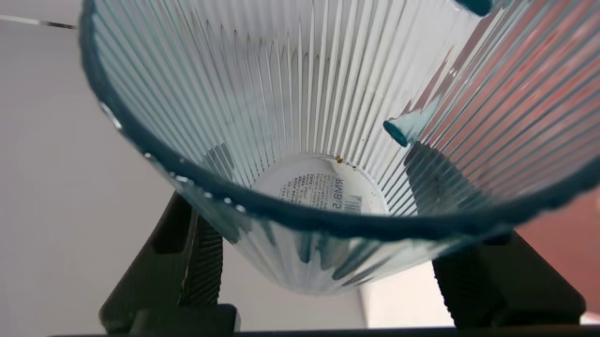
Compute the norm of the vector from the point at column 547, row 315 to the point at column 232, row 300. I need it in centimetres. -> Approximately 31.6 centimetres.
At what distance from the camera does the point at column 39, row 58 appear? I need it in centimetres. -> About 41.0 centimetres from the camera.
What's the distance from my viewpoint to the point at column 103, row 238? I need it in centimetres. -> Around 35.0 centimetres.
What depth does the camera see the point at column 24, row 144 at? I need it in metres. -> About 0.372 metres.
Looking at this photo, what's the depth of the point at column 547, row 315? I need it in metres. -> The point at column 547, row 315 sits about 0.063 metres away.
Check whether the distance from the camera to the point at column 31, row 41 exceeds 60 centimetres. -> No.
